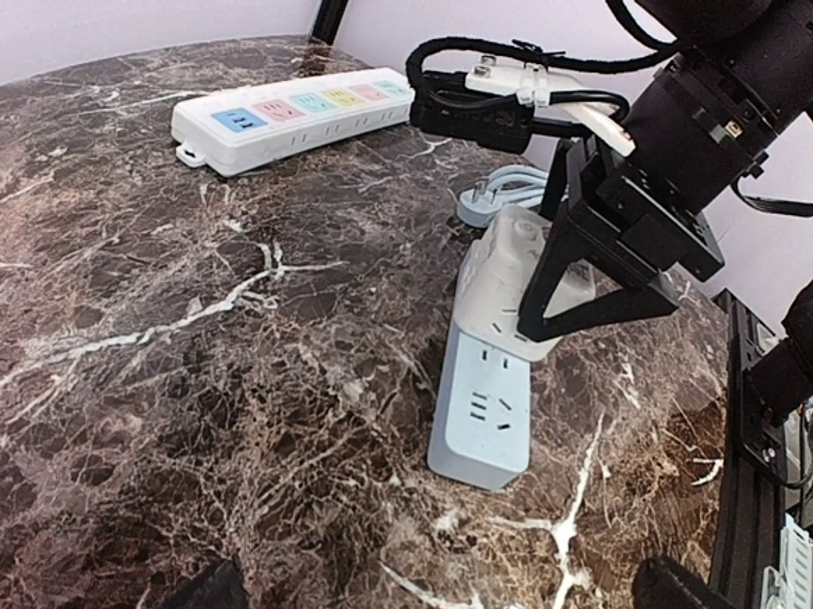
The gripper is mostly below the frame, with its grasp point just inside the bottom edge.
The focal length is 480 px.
<question>How deep is the shorter grey power strip at column 479, row 447 relative to the fingertips, in the gripper's pointing direction (inches)? Just the number.</question>
<answer>4.4</answer>
<question>How deep is the white power strip at column 233, row 131 relative to the fingertips, in the gripper's pointing direction (inches)? Just the number.</question>
<answer>10.6</answer>
<question>How much lateral travel brings the tool tip in line with the white power strip at column 233, row 131 (inches)? Just the number. Count left as positive.</question>
<answer>5.8</answer>
<question>How far do I shift left or right to line up with the shorter grey power strip at column 479, row 447 (inches)? Just the number. Positive means left.</question>
<answer>-0.7</answer>
